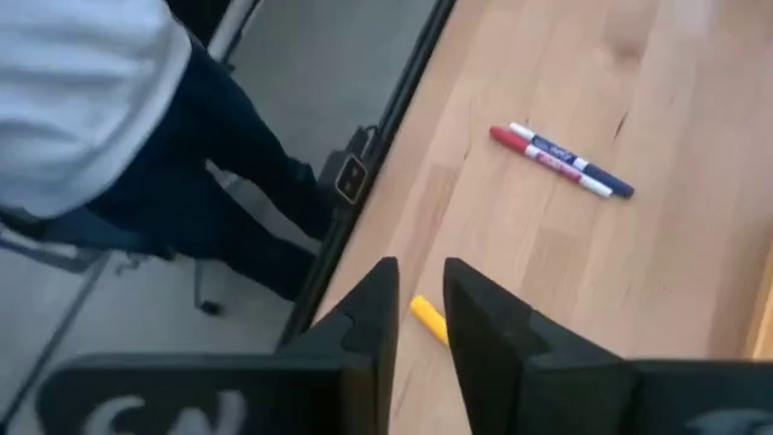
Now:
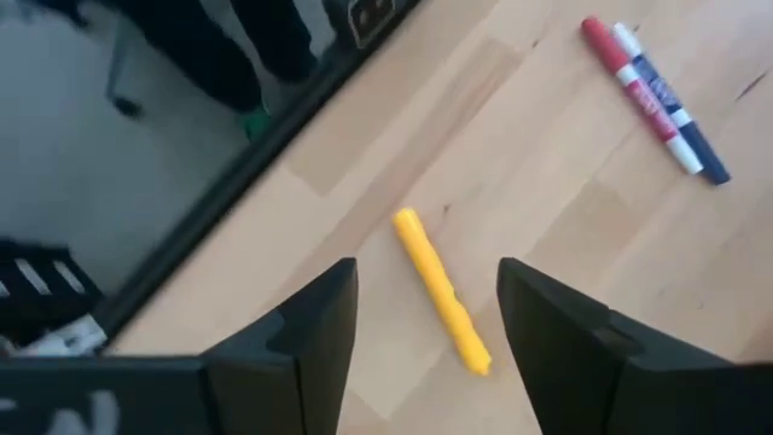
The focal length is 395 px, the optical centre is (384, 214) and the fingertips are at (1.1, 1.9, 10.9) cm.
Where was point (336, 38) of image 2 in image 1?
[338, 204]
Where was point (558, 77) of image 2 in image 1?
[488, 171]
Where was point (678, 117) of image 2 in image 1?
[578, 164]
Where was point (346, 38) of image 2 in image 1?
[342, 201]
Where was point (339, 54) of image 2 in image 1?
[343, 213]
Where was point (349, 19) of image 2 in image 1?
[339, 191]
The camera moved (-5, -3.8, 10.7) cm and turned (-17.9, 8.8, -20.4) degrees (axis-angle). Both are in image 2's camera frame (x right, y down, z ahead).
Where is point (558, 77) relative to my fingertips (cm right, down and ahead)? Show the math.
Same point in image 1: (488, 171)
Lens distortion: small
Without the rotation = (488, 171) rotated by (17.9, -8.8, 20.4) degrees = (462, 75)
Shift in x = 462 - 558 = -96 px
Pixels from centre = 462 - 384 = 78 px
Depth = (focal length · move right - pixels from centre · move ahead) / shift = (395 · (-5) - 78 · 10.7) / (-96) = (-1975 - 834.6) / (-96) = -2809.6 / (-96) = 29.3 cm
Right of the camera ≈ 13.1 cm
Down from the camera ≈ -10.3 cm
From the fingertips = (right, down, depth) - fingertips = (13.1, -10.3, 29.3) - (1.1, 1.9, 10.9) = (12.0, -12.2, 18.4) cm
Between the fingers? no
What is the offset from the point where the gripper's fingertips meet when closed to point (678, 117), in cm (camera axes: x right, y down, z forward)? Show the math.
Same point in image 1: (578, 164)
Lens distortion: small
Without the rotation = (578, 164) rotated by (17.9, -8.8, 20.4) degrees = (544, 103)
Shift in x = 544 - 678 = -134 px
Pixels from centre = 544 - 384 = 160 px
Depth = (focal length · move right - pixels from centre · move ahead) / shift = (395 · (-5) - 160 · 10.7) / (-134) = (-1975 - 1712) / (-134) = -3687 / (-134) = 27.5 cm
Right of the camera ≈ 20.7 cm
Down from the camera ≈ -6.8 cm
From the fingertips = (right, down, depth) - fingertips = (20.7, -6.8, 27.5) - (1.1, 1.9, 10.9) = (19.6, -8.7, 16.6) cm
Between the fingers? no
